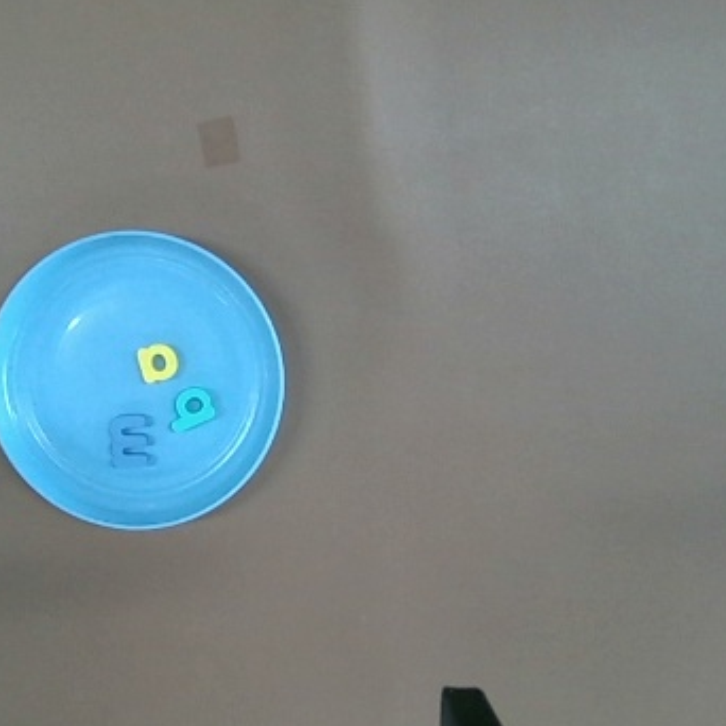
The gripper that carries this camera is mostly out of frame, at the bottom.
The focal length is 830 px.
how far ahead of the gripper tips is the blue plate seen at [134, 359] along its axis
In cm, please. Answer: 40.0cm.
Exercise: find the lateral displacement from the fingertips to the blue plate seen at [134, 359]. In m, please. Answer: Left by 0.070m.
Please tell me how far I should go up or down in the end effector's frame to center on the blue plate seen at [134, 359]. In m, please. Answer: Up by 0.052m.
